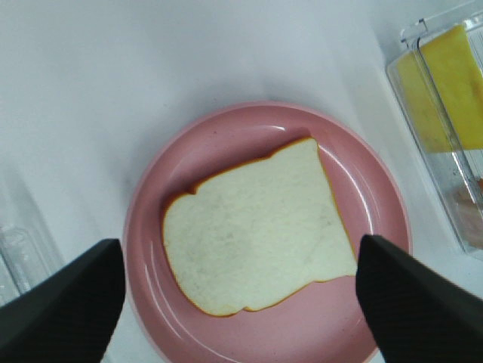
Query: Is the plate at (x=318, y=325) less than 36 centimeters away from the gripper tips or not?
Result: Yes
